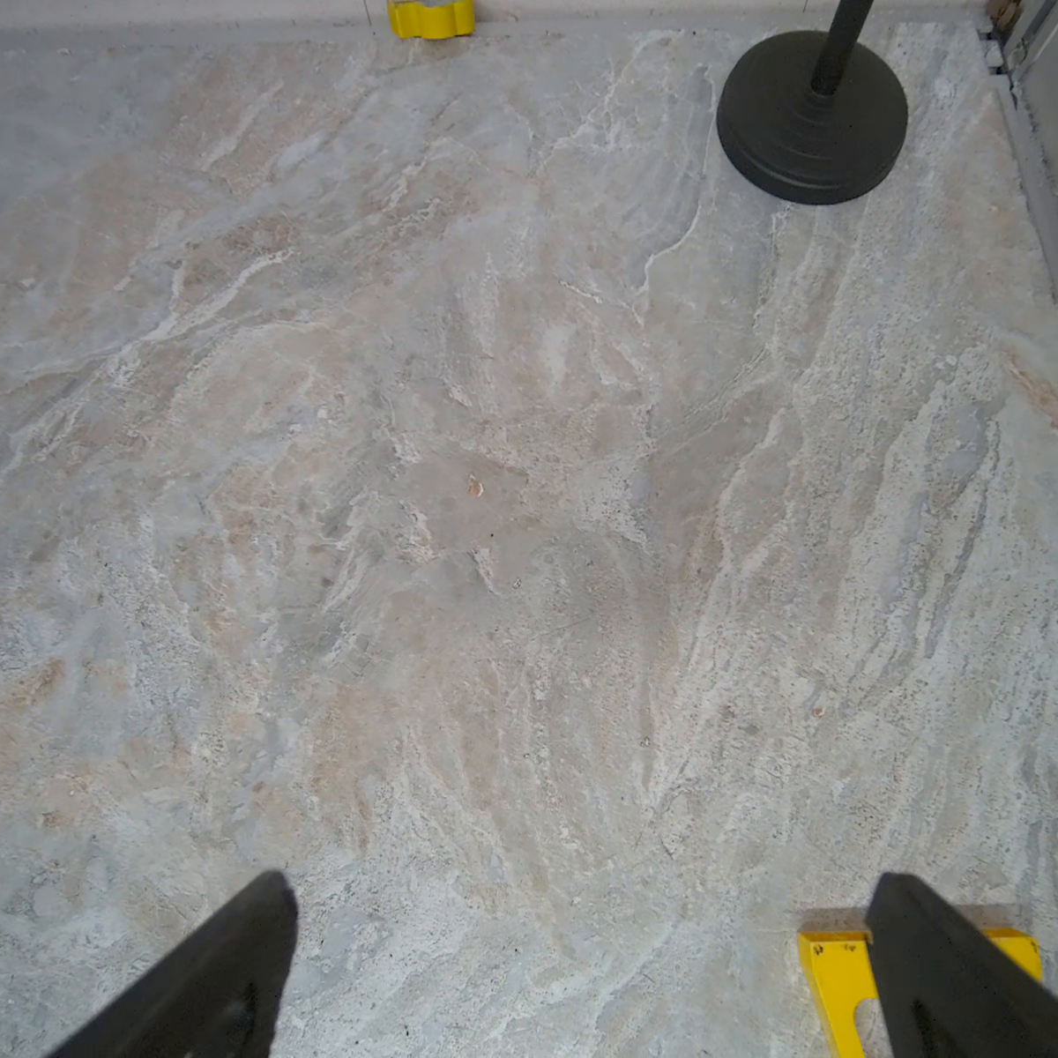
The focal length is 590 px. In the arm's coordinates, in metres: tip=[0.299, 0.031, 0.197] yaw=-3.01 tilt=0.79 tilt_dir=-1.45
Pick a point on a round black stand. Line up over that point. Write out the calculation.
Round black stand: pixel (809, 100)
Going straight down, the gripper lands at: (585, 813)
Offset right in the image: about 0.138 m
Offset up in the image: about 0.386 m
Image right, in the arm's axes = (cos(yaw), sin(yaw)) = (cos(-3.01), sin(-3.01)) = (-0.991, -0.131)
Image up, in the arm's axes = (-sin(yaw), cos(yaw)) = (0.131, -0.991)
Move = offset right * image right + offset up * image up = 0.138 * (-0.991, -0.131) + 0.386 * (0.131, -0.991) = (-0.086, -0.401) m
Target = tip + move = (0.299, 0.031) + (-0.086, -0.401) = (0.213, -0.370) m
Distance to move = sqrt((-0.086)^2 + (-0.401)^2) = 0.410 m
Already lined up (within 0.02 m)? 0.410 >= 0.02, so no
